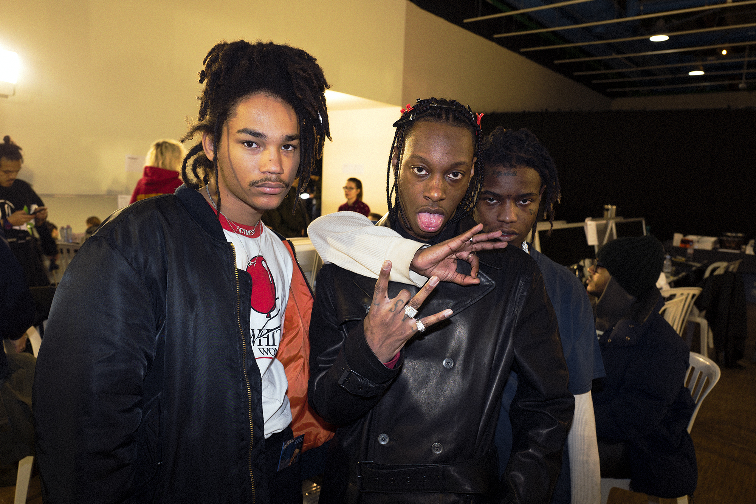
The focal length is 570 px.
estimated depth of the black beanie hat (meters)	2.2
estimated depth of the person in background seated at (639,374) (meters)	2.0
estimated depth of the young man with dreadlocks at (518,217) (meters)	1.5
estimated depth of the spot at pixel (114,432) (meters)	1.1
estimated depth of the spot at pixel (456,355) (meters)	1.3
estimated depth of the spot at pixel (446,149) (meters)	1.3
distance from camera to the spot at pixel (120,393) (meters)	1.1
